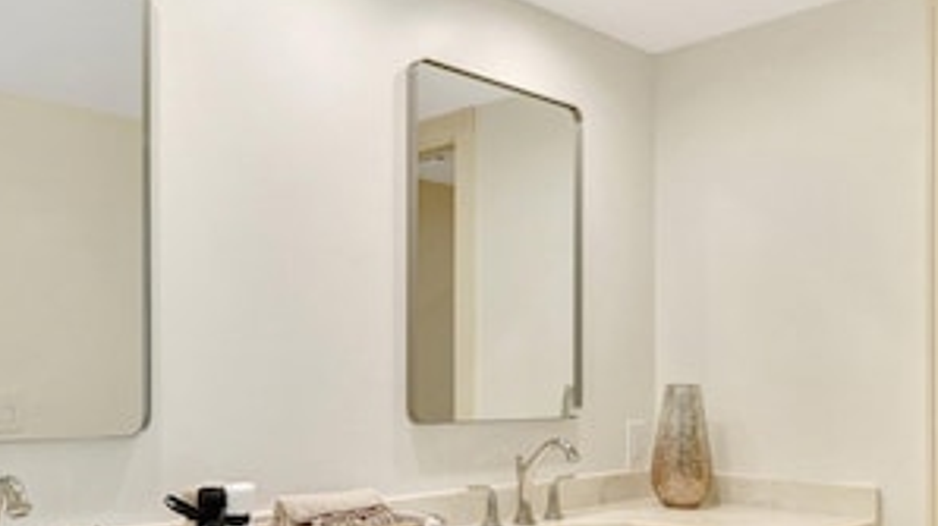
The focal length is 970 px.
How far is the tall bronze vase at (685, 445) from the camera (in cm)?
255.9
